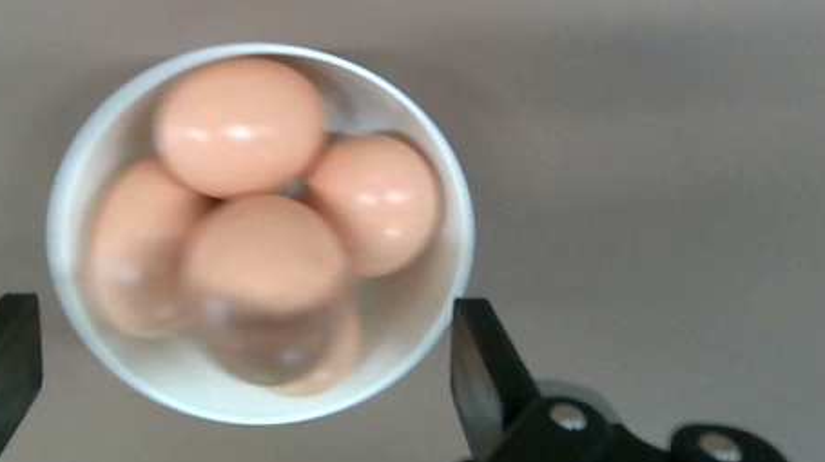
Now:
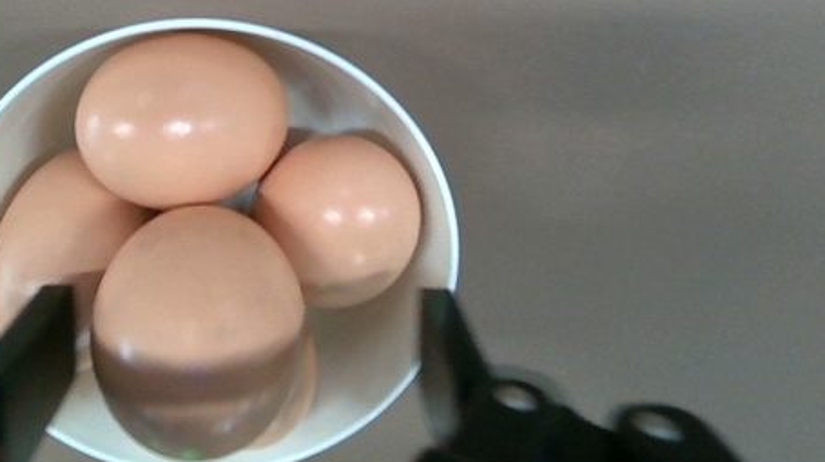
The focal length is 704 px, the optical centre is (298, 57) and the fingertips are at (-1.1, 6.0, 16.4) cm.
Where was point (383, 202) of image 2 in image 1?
[407, 187]
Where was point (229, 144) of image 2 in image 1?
[280, 144]
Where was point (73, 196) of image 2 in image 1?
[155, 193]
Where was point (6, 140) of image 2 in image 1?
[95, 151]
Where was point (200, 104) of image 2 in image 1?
[255, 114]
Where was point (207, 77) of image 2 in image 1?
[260, 92]
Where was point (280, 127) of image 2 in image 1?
[319, 130]
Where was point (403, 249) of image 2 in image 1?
[426, 224]
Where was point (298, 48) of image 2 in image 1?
[331, 64]
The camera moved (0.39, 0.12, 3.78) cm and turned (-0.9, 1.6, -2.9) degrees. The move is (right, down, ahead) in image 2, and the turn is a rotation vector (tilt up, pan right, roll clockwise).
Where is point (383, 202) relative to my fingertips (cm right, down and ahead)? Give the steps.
In image 1: (407, 187)
Lens distortion: small
Without the rotation = (407, 187) rotated by (0.9, -1.6, 2.9) degrees = (380, 180)
Disparity in y = 180 - 202 = -22 px
Pixels from centre = 180 - 57 = 123 px
Depth = (focal length · move down - pixels from centre · move ahead) / disparity = (704 · 0.12 - 123 · 3.78) / (-22) = (84.48 - 464.94) / (-22) = -380.46 / (-22) = 17.3 cm
Right of the camera = (x - centre x) · depth / focal length = (383 - 298) · 17.3 / 704 = 2.1 cm
Down from the camera = (y - centre y) · depth / focal length = (202 - 57) · 17.3 / 704 = 3.6 cm
Offset = (right, down, depth) - fingertips = (2.1, 3.6, 17.3) - (-1.1, 6.0, 16.4) = (3.2, -2.4, 0.9) cm
If I closed now, would that point be between the fingertips? no
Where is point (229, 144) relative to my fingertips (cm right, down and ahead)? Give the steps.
In image 1: (280, 144)
Lens distortion: small
Without the rotation = (280, 144) rotated by (0.9, -1.6, 2.9) degrees = (256, 131)
Disparity in x = 256 - 229 = 27 px
Pixels from centre = 256 - 298 = -42 px
Depth = (focal length · move right - pixels from centre · move ahead) / disparity = (704 · 0.39 - (-42) · 3.78) / 27 = (274.56 - (-158.76)) / 27 = 433.32 / 27 = 16.0 cm
Right of the camera = (x - centre x) · depth / focal length = (229 - 298) · 16.0 / 704 = -1.6 cm
Down from the camera = (y - centre y) · depth / focal length = (144 - 57) · 16.0 / 704 = 2.0 cm
Offset = (right, down, depth) - fingertips = (-1.6, 2.0, 16.0) - (-1.1, 6.0, 16.4) = (-0.5, -4.0, -0.4) cm
If I closed now, would that point be between the fingertips? no
